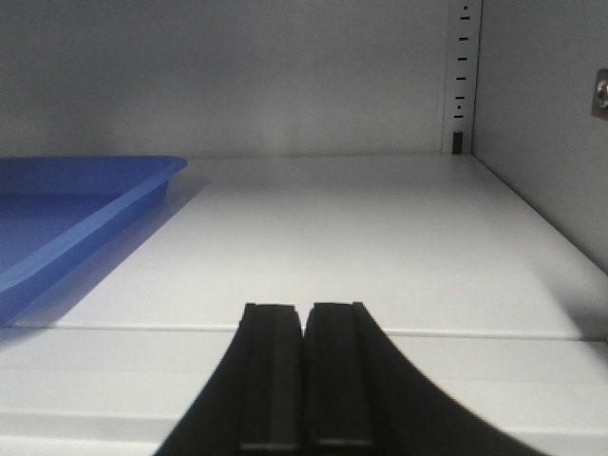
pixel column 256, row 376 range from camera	85 mm
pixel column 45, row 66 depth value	552 mm
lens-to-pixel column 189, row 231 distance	333 mm
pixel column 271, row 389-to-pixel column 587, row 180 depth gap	191 mm
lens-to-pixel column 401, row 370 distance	88 mm
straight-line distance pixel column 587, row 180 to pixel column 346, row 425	258 mm
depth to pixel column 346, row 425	72 mm
